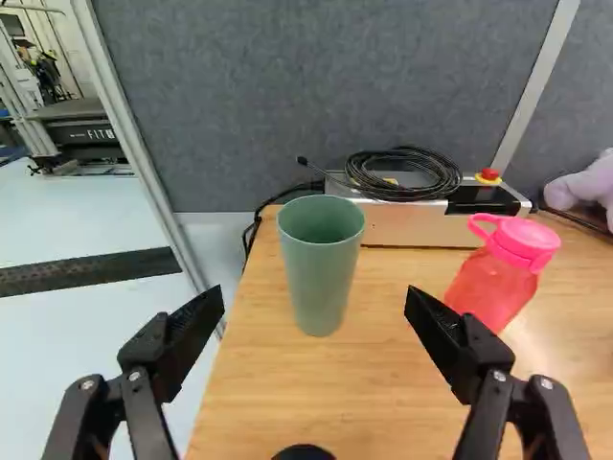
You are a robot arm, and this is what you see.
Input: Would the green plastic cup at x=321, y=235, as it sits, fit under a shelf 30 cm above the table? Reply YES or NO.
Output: YES
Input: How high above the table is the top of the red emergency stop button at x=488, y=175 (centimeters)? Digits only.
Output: 12.2
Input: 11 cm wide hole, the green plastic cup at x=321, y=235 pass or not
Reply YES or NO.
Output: YES
